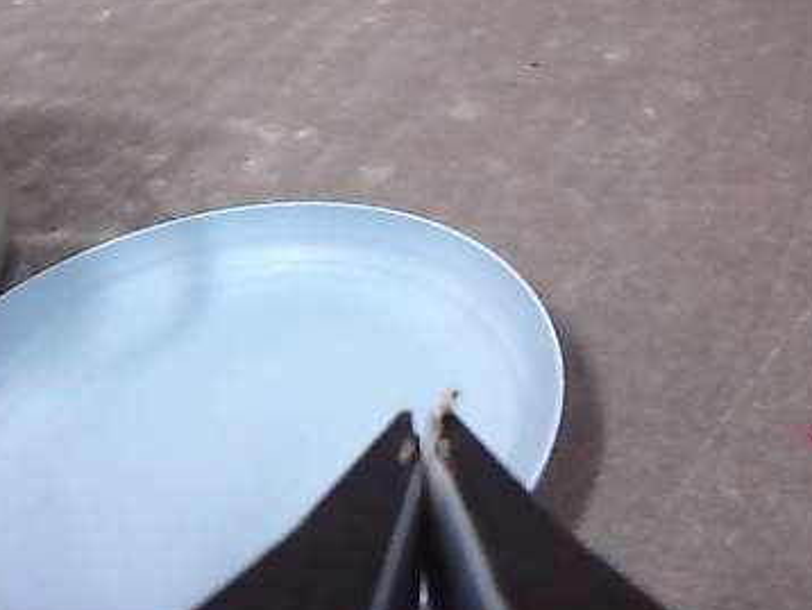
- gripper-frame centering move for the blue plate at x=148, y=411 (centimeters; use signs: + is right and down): (-8.7, 9.6)
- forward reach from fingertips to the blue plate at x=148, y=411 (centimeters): 16.7
